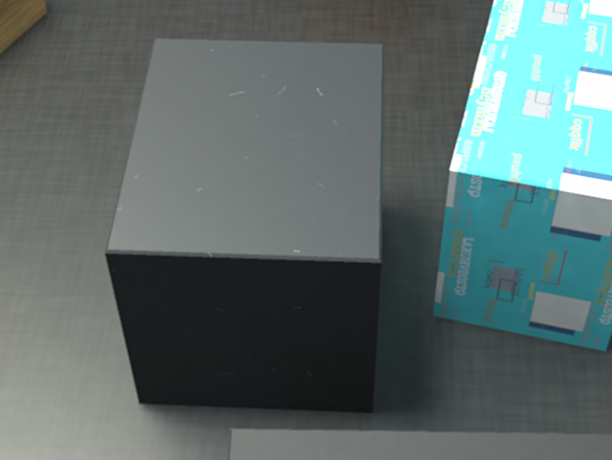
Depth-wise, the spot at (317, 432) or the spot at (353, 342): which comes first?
the spot at (317, 432)
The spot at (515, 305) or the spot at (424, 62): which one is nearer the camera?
the spot at (515, 305)
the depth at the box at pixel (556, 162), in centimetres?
35.0cm
